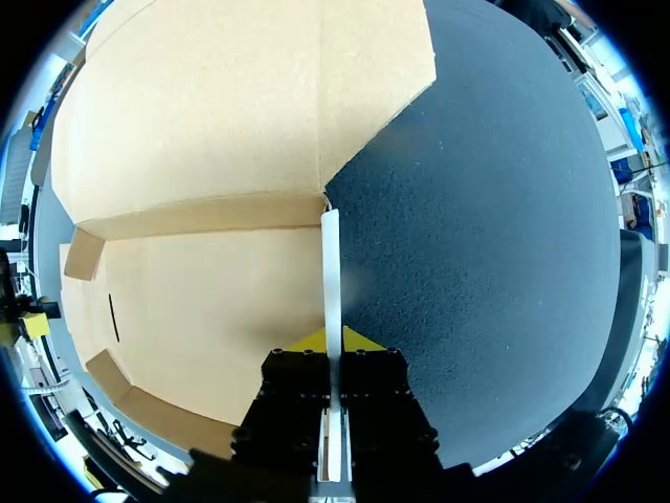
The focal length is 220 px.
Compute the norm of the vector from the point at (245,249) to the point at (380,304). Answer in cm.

7.6 centimetres.

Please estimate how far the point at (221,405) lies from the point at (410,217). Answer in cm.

17.0 centimetres.

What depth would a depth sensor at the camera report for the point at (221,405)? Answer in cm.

10.9 centimetres.

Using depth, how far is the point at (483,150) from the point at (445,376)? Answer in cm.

14.4 centimetres.

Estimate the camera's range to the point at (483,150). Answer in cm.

10.7 centimetres.

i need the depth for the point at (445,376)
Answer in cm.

10.8 centimetres.

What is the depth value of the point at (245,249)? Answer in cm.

11.0 centimetres.

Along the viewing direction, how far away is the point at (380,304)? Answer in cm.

10.8 centimetres.

